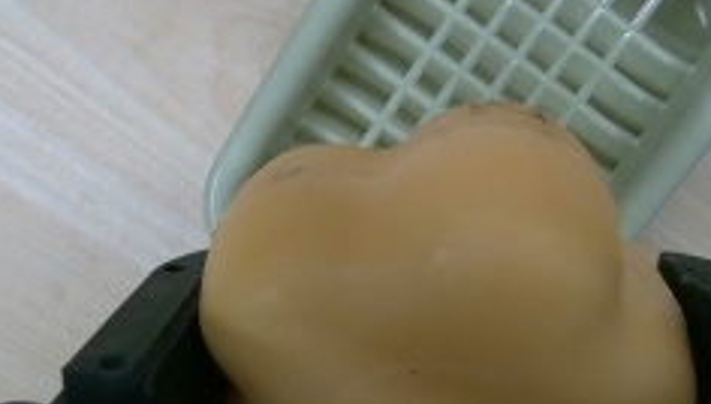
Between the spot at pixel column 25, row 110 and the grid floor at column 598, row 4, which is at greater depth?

The spot at pixel column 25, row 110

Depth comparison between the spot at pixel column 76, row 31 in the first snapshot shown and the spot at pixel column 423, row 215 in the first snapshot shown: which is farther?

The spot at pixel column 76, row 31 in the first snapshot shown

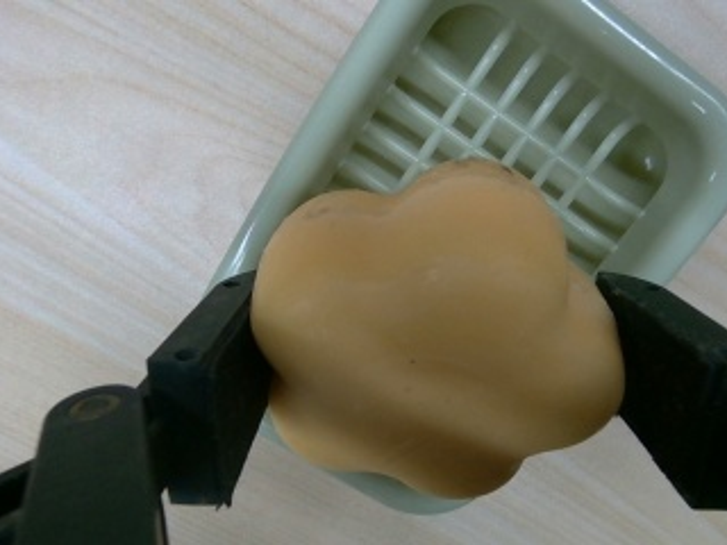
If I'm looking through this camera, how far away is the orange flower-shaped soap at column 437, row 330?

Approximately 7.0 cm

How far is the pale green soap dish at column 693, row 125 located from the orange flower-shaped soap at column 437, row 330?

Approximately 7.9 cm

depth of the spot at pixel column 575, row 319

Approximately 7.6 cm

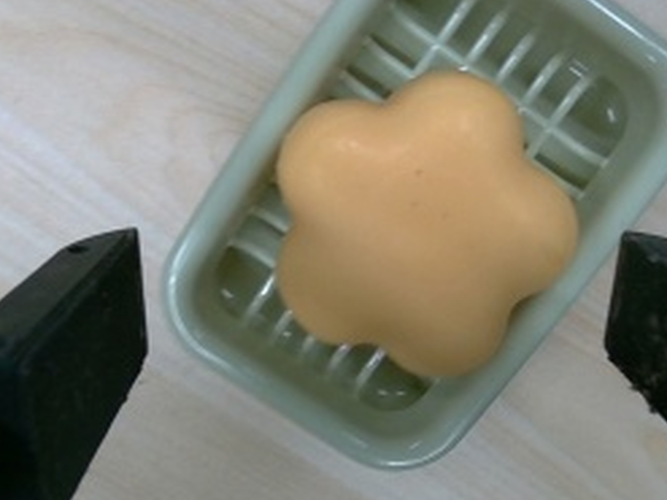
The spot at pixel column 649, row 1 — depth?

Approximately 15.9 cm

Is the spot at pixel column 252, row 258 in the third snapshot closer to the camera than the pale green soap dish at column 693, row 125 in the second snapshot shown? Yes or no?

No

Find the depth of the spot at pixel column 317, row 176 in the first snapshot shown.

Approximately 7.8 cm

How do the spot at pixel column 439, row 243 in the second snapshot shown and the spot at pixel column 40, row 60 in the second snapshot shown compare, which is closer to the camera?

The spot at pixel column 439, row 243 in the second snapshot shown

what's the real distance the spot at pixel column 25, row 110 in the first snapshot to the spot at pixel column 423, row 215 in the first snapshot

Approximately 15.2 cm

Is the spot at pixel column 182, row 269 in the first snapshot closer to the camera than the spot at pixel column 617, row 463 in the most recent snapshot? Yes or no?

Yes

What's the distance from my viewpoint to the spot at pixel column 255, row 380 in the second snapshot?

Approximately 8.5 cm

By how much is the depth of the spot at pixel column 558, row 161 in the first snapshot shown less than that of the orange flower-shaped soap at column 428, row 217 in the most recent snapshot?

4.4 cm

